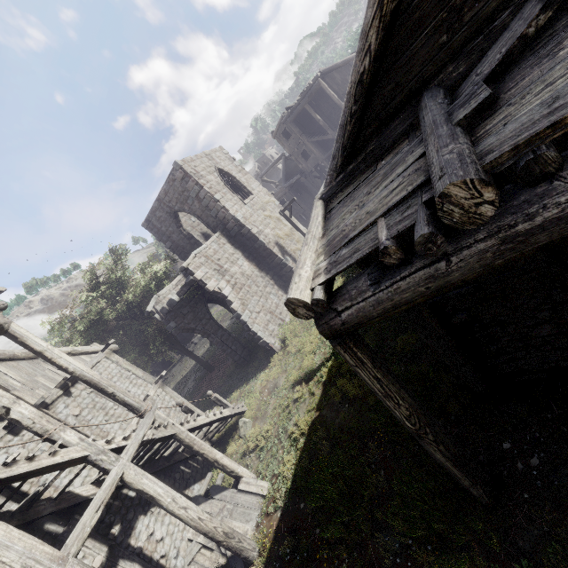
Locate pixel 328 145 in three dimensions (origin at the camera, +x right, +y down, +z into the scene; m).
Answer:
(4.86, -14.95, 30.77)

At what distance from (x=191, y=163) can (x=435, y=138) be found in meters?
17.9

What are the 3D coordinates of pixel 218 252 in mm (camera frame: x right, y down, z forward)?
(-3908, -1888, 17016)

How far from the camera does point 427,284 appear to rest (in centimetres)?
270

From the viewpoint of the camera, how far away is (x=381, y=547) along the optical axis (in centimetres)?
550

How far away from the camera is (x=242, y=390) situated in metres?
15.7

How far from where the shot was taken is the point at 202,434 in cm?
1272

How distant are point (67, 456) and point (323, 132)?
31.9 meters

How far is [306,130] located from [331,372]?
28109 mm

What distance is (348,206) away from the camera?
412 centimetres

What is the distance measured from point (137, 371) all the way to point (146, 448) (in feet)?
16.5

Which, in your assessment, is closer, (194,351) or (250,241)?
(250,241)

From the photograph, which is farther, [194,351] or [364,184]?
[194,351]

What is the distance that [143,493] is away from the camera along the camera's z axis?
700cm

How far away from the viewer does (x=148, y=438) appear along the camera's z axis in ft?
27.0

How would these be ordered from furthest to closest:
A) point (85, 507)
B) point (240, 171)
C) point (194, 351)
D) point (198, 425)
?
point (194, 351) → point (240, 171) → point (198, 425) → point (85, 507)

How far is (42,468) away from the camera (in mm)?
5863

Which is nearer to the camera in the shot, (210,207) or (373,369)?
(373,369)

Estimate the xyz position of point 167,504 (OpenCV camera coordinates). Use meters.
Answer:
(-2.91, 5.50, 7.09)

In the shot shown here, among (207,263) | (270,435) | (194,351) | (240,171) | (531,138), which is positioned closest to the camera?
(531,138)

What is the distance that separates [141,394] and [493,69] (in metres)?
15.1

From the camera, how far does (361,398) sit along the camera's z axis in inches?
346

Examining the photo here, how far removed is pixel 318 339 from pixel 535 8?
1266 centimetres
